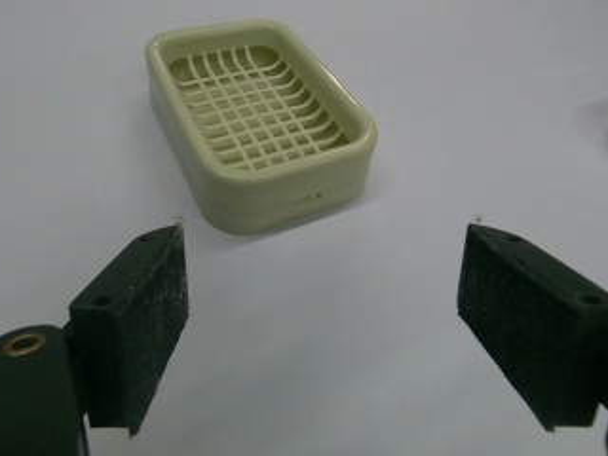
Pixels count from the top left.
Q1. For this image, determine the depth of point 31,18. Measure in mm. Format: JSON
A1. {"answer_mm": 272}

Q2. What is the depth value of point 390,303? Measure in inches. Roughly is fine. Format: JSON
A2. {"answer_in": 7}

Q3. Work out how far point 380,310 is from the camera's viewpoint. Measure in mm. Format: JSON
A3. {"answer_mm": 172}

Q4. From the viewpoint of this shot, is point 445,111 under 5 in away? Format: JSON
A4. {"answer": false}

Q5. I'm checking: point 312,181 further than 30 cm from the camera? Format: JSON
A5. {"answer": false}

